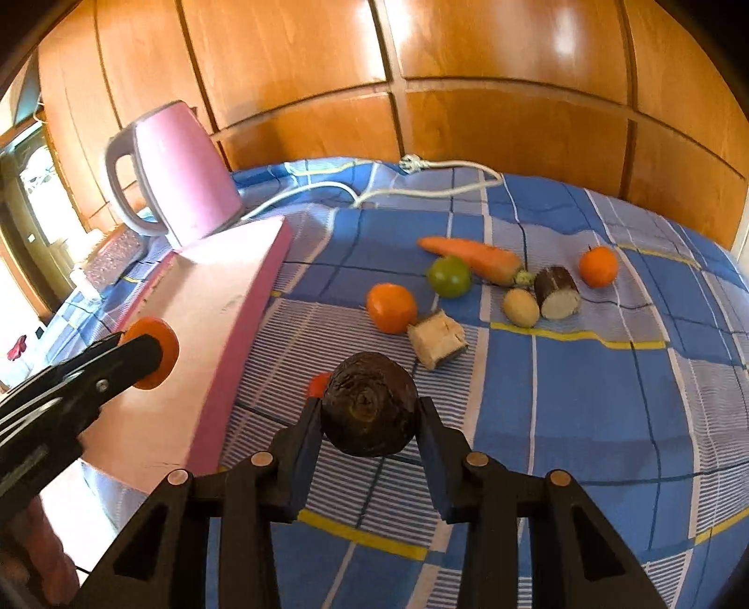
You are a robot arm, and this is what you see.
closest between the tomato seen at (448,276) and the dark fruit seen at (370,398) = The dark fruit.
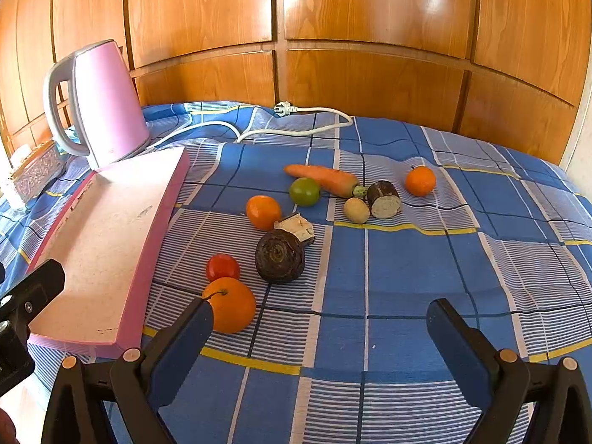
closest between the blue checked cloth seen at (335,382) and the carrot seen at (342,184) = The blue checked cloth.
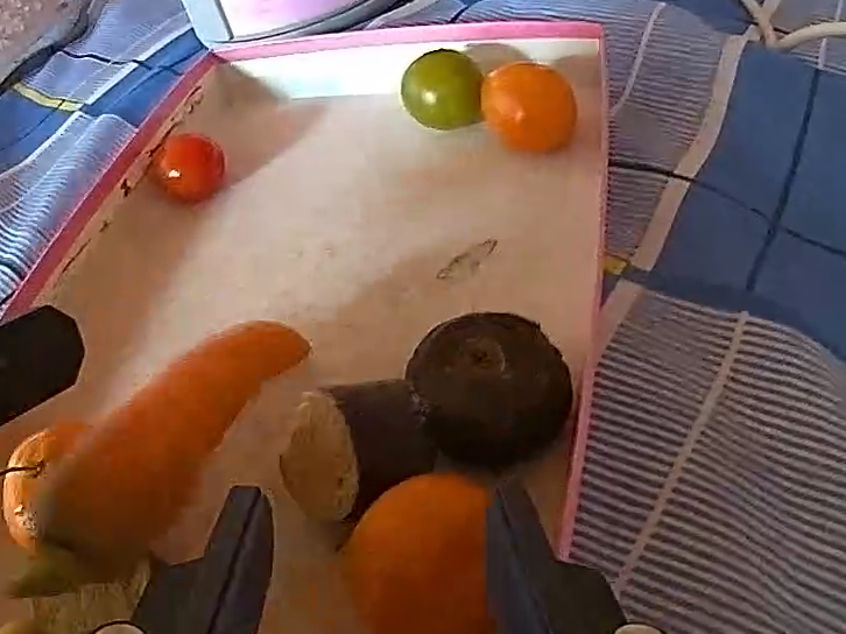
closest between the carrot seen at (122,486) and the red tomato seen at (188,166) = The carrot.
